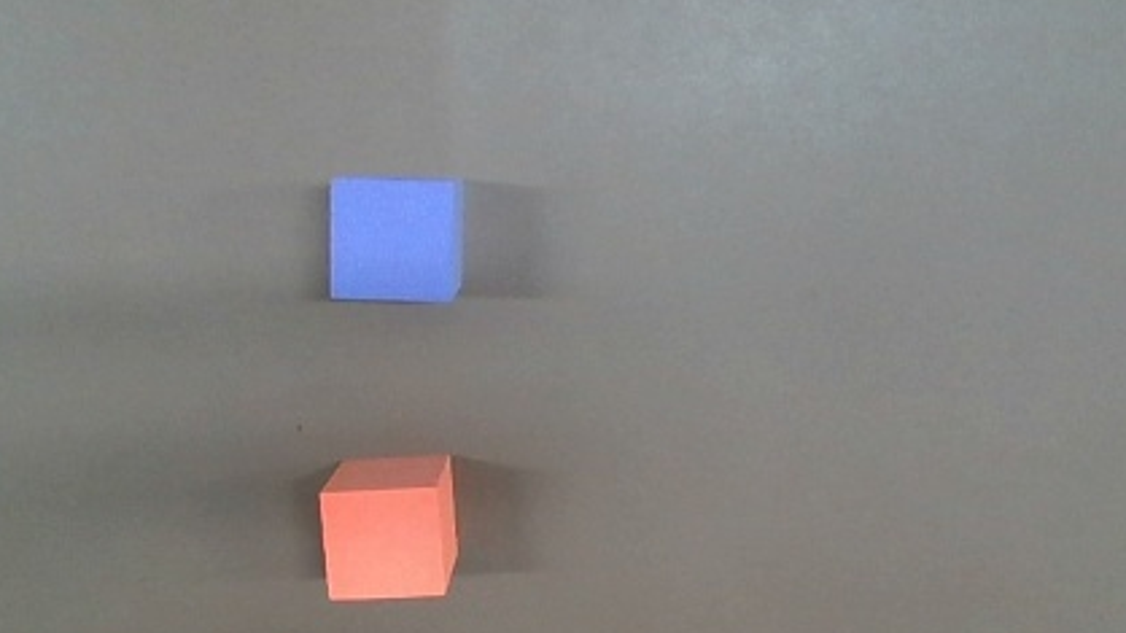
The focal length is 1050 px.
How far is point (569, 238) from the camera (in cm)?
57.3
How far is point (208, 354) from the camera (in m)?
0.585
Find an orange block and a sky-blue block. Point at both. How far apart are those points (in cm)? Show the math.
Orange block: pixel (391, 545), depth ≈ 54.1 cm
Sky-blue block: pixel (397, 235), depth ≈ 51.3 cm
Gap in the image plane ≈ 15.8 cm
Depth gap = 54.1 - 51.3 = 2.8 cm
Straight-line distance = √(gap in the image plane² + depth gap²) = √(15.8² + 2.8²) = 16.0 cm
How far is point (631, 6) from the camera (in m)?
0.551
